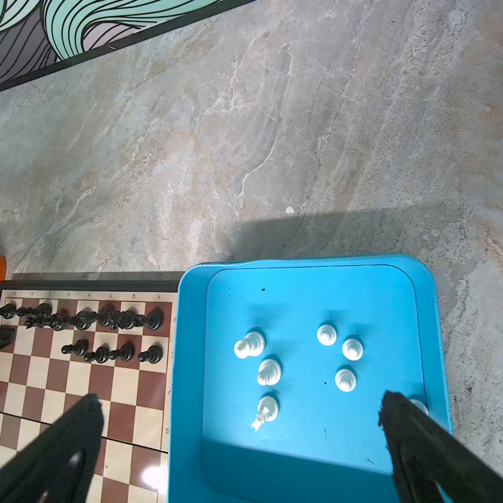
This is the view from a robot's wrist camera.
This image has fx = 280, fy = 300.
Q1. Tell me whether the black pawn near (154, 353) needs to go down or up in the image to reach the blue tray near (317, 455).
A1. Down.

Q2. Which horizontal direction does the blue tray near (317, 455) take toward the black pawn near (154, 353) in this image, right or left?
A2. Left.

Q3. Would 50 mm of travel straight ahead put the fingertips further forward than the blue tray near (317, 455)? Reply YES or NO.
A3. NO.

